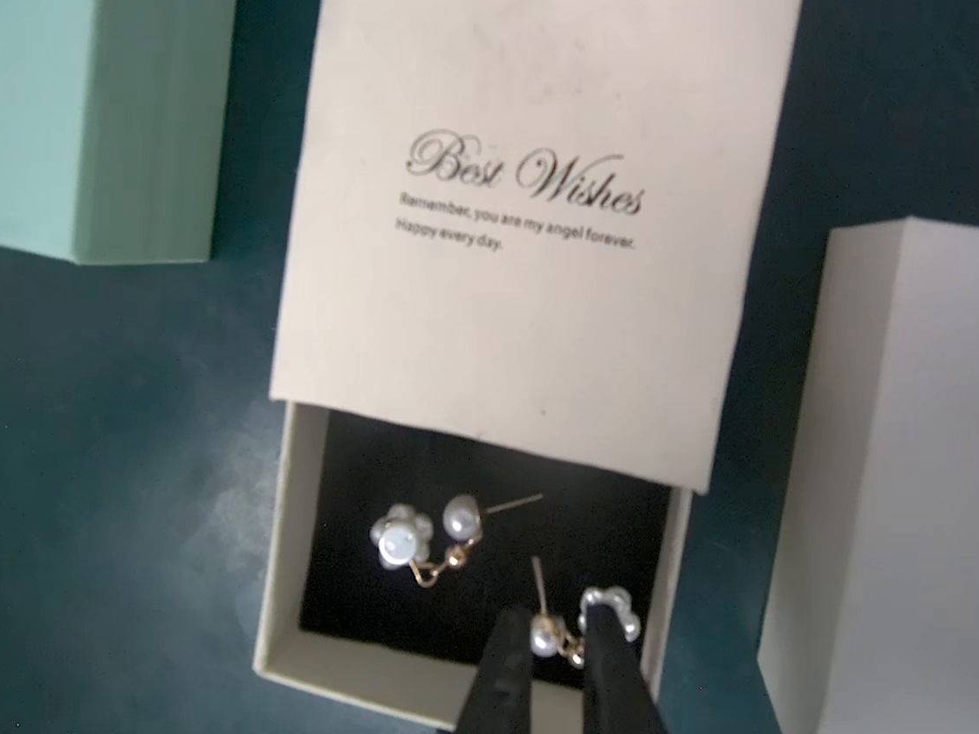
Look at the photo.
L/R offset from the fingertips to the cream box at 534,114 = 0.5 cm left.
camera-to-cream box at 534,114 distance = 10.3 cm.
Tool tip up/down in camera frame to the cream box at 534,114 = Up.
